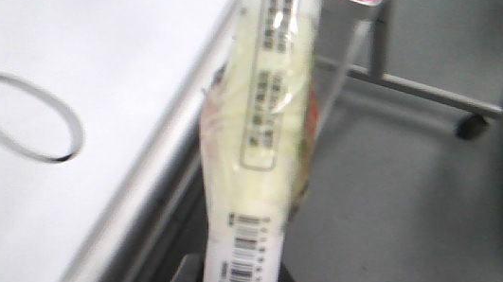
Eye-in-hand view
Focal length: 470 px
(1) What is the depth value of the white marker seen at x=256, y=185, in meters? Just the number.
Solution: 0.081
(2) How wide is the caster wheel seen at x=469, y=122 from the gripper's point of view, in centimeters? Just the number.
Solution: 5.5
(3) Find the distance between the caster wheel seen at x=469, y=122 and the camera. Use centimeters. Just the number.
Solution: 114.5
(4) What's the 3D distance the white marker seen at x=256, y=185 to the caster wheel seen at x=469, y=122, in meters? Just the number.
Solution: 1.211
